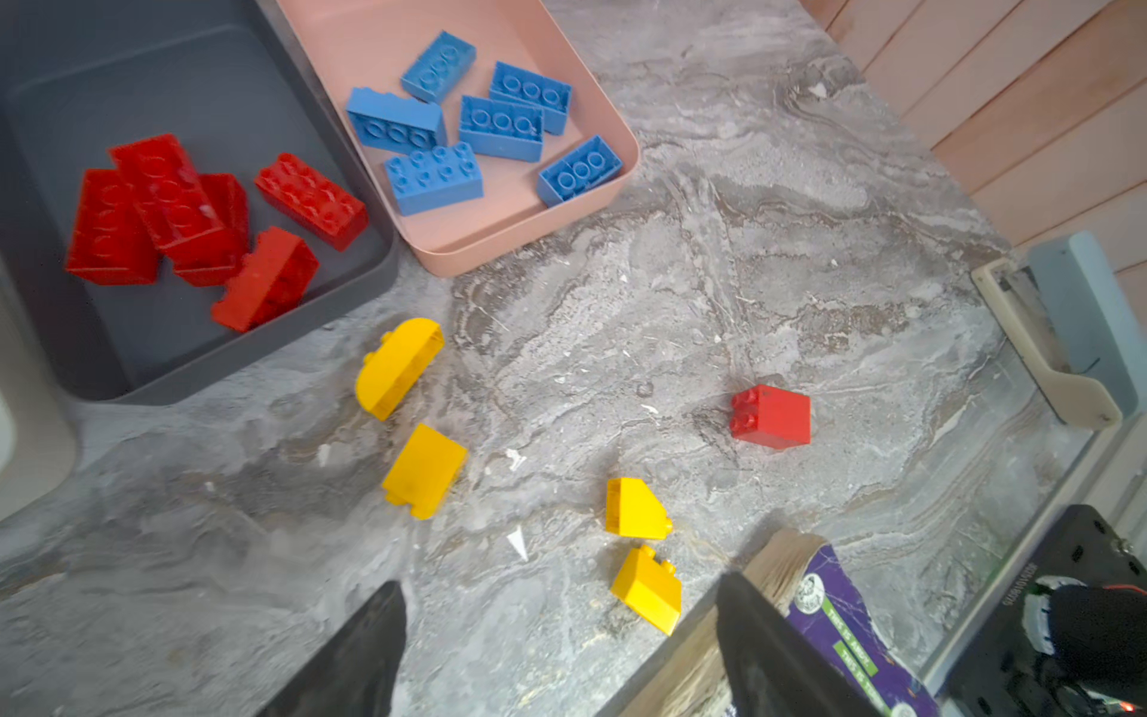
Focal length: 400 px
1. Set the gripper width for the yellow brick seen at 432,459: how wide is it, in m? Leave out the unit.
0.033
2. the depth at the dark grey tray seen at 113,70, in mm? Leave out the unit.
295
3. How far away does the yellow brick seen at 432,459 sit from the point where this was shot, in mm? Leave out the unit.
230
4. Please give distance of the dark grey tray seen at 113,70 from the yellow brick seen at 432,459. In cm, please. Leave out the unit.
36.5
